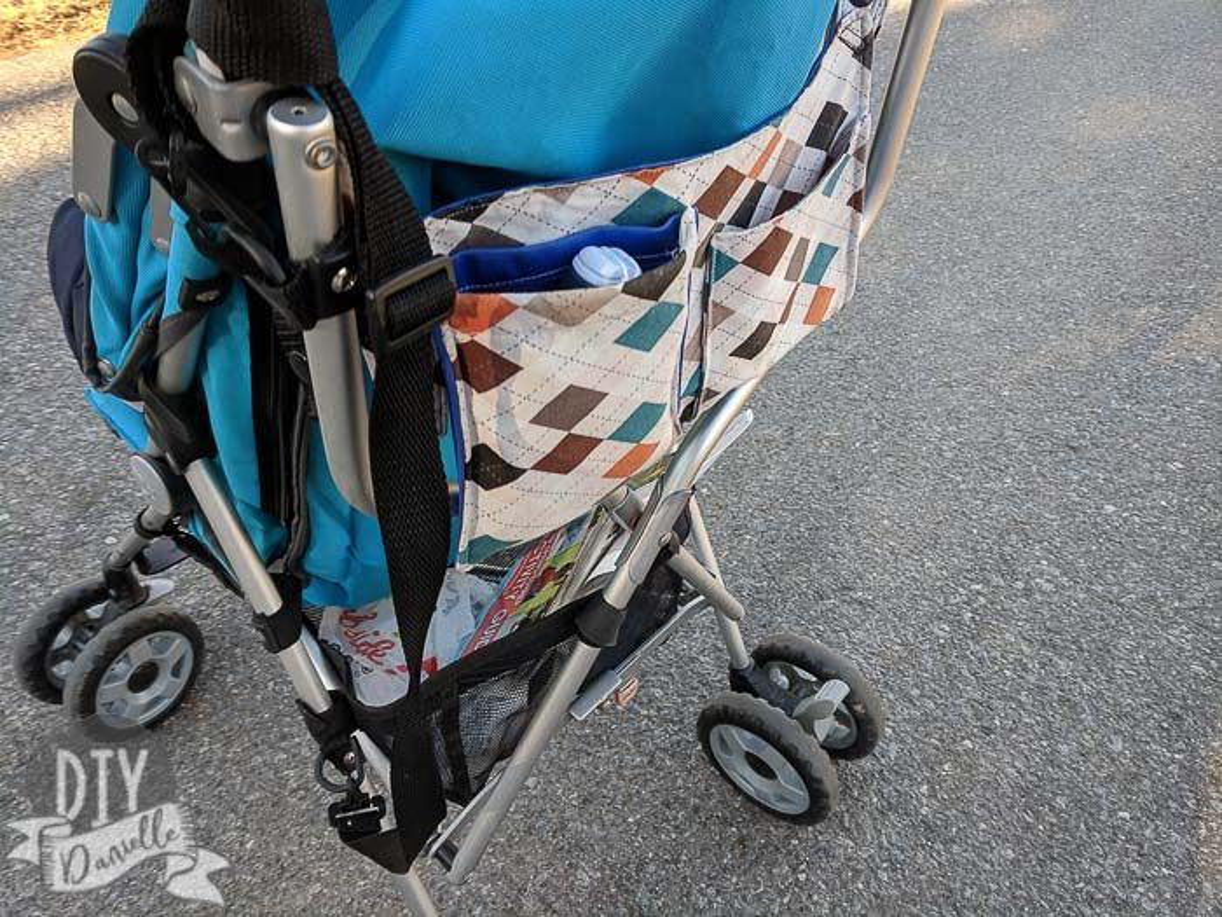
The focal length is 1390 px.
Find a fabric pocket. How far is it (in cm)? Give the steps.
Position in the image: (562, 378)
Edges: (468, 563), (688, 210)
Apparent size = √((688 - 468)² + (563 - 210)²) = 416 px
Physical size ≈ 22.2 cm
Depth = focal length × physical size / apparent size = 1390 × 22.2 / 416 = 74.2 cm
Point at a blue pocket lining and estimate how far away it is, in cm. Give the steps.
Position in the image: (559, 259)
Edges: (454, 278), (678, 236)
Apparent size = √((678 - 454)² + (278 - 236)²) = 228 px
Physical size ≈ 11.7 cm
Depth = focal length × physical size / apparent size = 1390 × 11.7 / 228 = 71.3 cm
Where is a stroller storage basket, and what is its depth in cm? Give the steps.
Position in the image: (510, 687)
Edges: (388, 750), (678, 582)
Apparent size = √((678 - 388)² + (750 - 582)²) = 335 px
Physical size ≈ 24.9 cm
Depth = focal length × physical size / apparent size = 1390 × 24.9 / 335 = 103.3 cm
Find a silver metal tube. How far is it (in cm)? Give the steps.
Position in the image: (341, 330)
Edges: (295, 100), (358, 509)
Apparent size = √((358 - 295)² + (509 - 100)²) = 414 px
Physical size ≈ 18.9 cm
Depth = focal length × physical size / apparent size = 1390 × 18.9 / 414 = 63.5 cm
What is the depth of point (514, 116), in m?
0.695
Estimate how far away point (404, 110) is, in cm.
68.1
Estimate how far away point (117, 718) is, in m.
1.292
